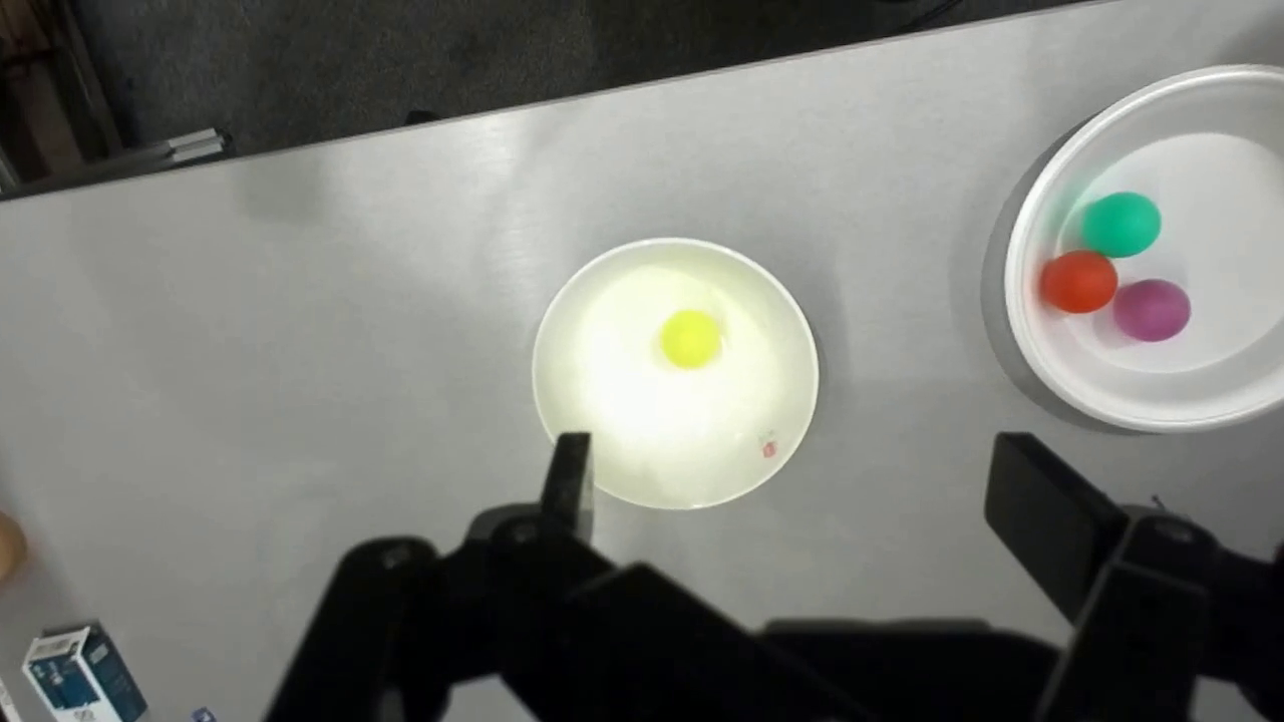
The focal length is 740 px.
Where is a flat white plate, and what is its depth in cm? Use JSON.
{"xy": [1229, 231], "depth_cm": 46.3}
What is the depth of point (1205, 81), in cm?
41.9
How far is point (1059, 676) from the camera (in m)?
0.077
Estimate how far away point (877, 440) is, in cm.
53.4
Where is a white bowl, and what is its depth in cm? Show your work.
Pixel: (642, 471)
Endpoints: (577, 272), (775, 474)
Apparent size = √((775 - 577)² + (474 - 272)²) = 283 px
Actual size ≈ 17.7 cm
Distance from the camera = focal length × actual size / apparent size = 740 × 17.7 / 283 = 46.3 cm
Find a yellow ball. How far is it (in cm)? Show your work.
Pixel: (691, 339)
Endpoints: (659, 339), (720, 339)
Apparent size = 720 - 659 = 61 px
Actual size ≈ 4.1 cm
Distance from the camera = focal length × actual size / apparent size = 740 × 4.1 / 61 = 49.7 cm
